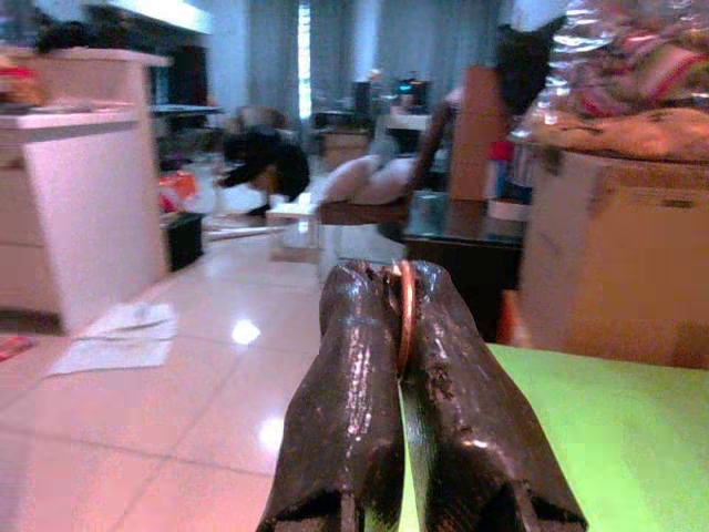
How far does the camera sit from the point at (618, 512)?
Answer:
36.7 centimetres.
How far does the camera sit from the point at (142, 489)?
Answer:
95.5 centimetres.
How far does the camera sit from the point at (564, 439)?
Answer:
44.4 centimetres.
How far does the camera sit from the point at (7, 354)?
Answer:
133.4 centimetres.
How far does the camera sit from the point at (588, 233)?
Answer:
59.9 centimetres.
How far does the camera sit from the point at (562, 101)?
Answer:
75.5 centimetres.
